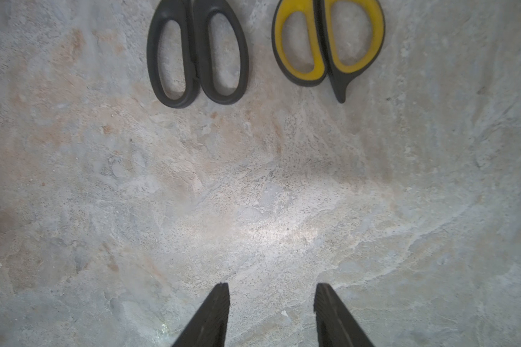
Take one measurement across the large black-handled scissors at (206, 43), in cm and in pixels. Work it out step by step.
Physical size: about 7.1 cm
Opposite edges: (147, 48), (245, 40)
Size in the image = sqrt((245 - 147)^2 + (48 - 40)^2) = 98 px
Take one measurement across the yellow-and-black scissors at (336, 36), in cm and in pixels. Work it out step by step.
Physical size: about 6.8 cm
Opposite edges: (276, 11), (377, 54)
Size in the image = sqrt((377 - 276)^2 + (54 - 11)^2) = 110 px
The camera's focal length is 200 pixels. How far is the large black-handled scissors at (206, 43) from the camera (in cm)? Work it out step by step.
Depth = focal length * physical size / size in the image = 200 * 7.1 / 98 = 14.5 cm
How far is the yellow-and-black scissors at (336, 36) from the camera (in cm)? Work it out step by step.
Depth = focal length * physical size / size in the image = 200 * 6.8 / 110 = 12.4 cm
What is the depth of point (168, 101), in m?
0.146
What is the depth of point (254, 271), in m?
0.180
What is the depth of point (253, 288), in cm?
18.4
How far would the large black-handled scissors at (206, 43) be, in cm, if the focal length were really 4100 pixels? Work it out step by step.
Depth = focal length * physical size / size in the image = 4100 * 7.1 / 98 = 297.0 cm
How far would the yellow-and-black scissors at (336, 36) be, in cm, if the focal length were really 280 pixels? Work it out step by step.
Depth = focal length * physical size / size in the image = 280 * 6.8 / 110 = 17.3 cm
